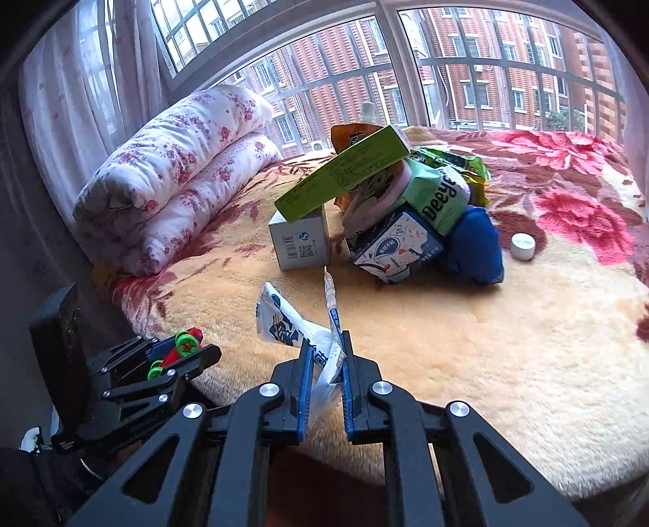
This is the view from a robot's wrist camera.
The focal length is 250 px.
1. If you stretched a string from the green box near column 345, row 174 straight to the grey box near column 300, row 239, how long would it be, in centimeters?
9.7 centimeters
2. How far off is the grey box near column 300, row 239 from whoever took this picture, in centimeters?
27.6 centimeters
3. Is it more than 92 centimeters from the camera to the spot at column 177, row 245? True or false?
false
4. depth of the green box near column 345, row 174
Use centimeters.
20.3 centimeters
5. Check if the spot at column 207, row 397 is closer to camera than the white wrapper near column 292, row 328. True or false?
false
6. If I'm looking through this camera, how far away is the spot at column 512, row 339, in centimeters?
14.8 centimeters
